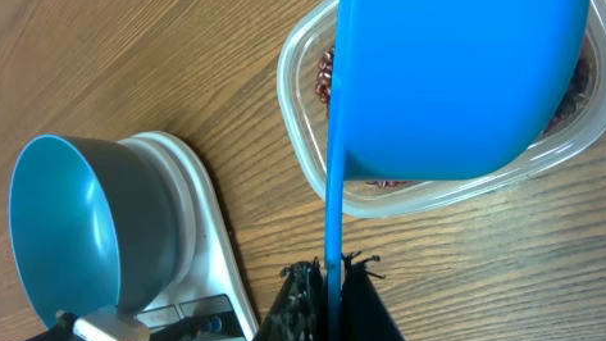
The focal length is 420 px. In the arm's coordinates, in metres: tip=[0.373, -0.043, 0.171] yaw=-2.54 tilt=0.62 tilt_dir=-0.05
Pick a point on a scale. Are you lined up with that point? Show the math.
Scale: pixel (205, 292)
Going straight down, the gripper lands at: (459, 196)
Gap right in the image ~ -0.226 m
Gap up in the image ~ -0.121 m
Image right, in the arm's axes = (cos(yaw), sin(yaw)) = (cos(-2.54), sin(-2.54)) = (-0.824, -0.566)
Image up, in the arm's axes = (-sin(yaw), cos(yaw)) = (0.566, -0.824)
Move = gap right * image right + gap up * image up = -0.226 * (-0.824, -0.566) + (-0.121) * (0.566, -0.824) = (0.118, 0.228) m
New position = tip + move = (0.373, -0.043) + (0.118, 0.228) = (0.491, 0.185) m
Distance to move = sqrt(0.118**2 + 0.228**2) = 0.257 m
Lined up (within 0.02 m)? 0.257 >= 0.02, so no
